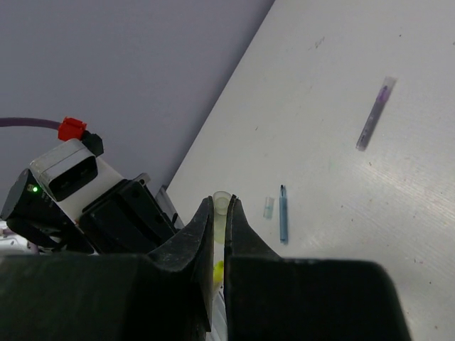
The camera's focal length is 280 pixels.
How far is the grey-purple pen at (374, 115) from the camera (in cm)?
43.4
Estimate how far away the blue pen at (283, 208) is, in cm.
50.7
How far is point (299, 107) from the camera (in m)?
0.555
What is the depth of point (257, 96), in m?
0.669
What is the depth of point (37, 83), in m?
0.615
